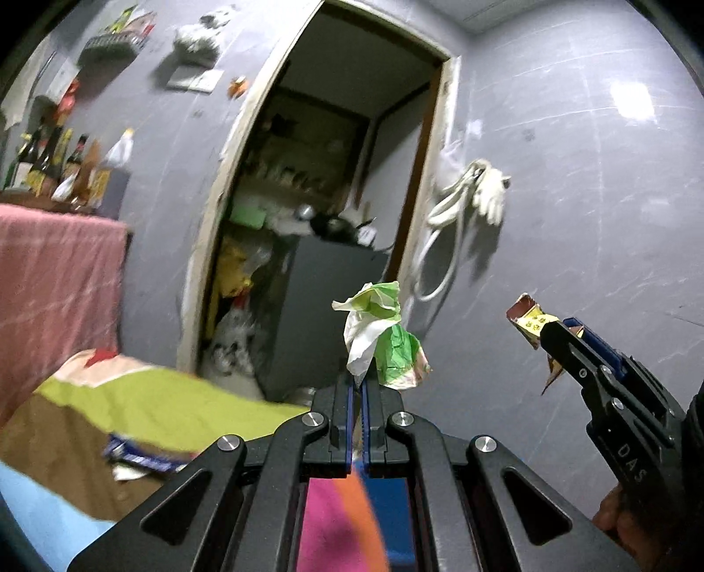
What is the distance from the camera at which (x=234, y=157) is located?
66.3 cm

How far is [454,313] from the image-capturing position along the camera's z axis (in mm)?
900

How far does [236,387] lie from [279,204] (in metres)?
1.347

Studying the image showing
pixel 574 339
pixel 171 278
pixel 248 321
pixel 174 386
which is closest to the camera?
pixel 574 339

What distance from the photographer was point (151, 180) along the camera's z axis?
0.555 metres

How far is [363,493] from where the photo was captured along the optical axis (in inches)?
9.90

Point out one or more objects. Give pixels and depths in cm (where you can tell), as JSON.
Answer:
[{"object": "hose", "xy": [459, 199], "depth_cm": 81.7}, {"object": "blue wrapper", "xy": [141, 458]}, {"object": "pink cloth", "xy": [53, 282]}, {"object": "dark cabinet", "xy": [326, 317], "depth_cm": 126.5}, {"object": "striped cloth", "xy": [132, 401], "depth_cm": 26.4}, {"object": "packet", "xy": [530, 319], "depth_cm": 14.5}]

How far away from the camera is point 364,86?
60.36 inches

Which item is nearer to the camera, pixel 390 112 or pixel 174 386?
pixel 174 386

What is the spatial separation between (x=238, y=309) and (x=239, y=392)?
0.552 metres

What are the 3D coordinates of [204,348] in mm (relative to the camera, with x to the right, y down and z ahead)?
(-935, 323, 1488)

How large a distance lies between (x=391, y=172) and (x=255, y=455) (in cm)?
174.2

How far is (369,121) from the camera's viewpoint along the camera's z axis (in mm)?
1985

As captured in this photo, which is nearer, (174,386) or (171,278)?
(174,386)

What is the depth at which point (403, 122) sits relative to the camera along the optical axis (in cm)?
153.5

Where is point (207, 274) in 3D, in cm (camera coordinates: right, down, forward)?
(-45.2, -6.8, 74.8)

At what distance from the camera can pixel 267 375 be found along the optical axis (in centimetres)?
121.4

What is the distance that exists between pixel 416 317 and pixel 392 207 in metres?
0.772
